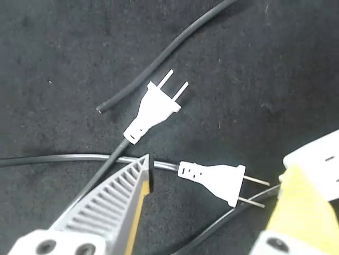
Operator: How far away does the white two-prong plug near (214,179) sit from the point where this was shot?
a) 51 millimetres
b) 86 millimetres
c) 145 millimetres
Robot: c) 145 millimetres
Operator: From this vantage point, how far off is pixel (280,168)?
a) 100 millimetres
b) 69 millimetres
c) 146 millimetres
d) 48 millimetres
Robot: c) 146 millimetres
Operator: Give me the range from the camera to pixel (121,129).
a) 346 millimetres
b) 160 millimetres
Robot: b) 160 millimetres
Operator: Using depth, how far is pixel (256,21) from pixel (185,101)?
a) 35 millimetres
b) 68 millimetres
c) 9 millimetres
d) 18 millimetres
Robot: b) 68 millimetres
